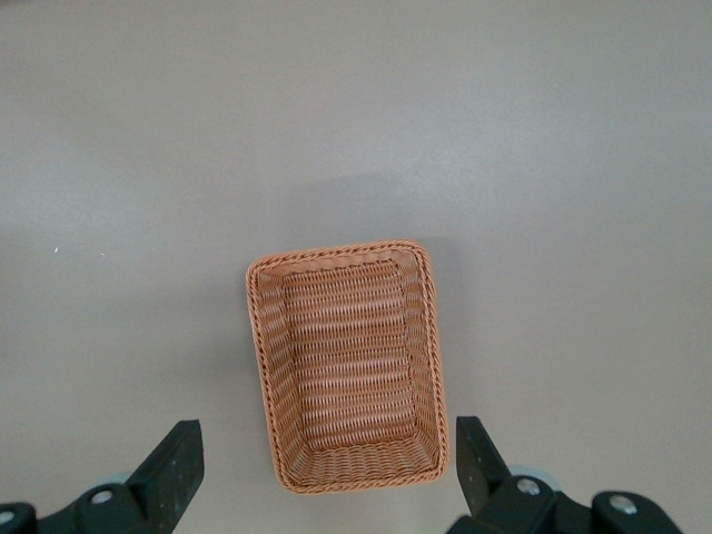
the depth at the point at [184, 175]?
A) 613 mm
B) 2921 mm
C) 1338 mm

A) 613 mm

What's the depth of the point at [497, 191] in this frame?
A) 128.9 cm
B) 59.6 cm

B) 59.6 cm

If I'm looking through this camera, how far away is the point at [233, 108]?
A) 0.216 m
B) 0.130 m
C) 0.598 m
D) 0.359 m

C) 0.598 m

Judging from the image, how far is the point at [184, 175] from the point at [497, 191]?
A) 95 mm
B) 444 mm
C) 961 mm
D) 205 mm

B) 444 mm

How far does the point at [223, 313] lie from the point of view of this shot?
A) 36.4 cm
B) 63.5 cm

B) 63.5 cm

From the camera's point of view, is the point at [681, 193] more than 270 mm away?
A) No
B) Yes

B) Yes

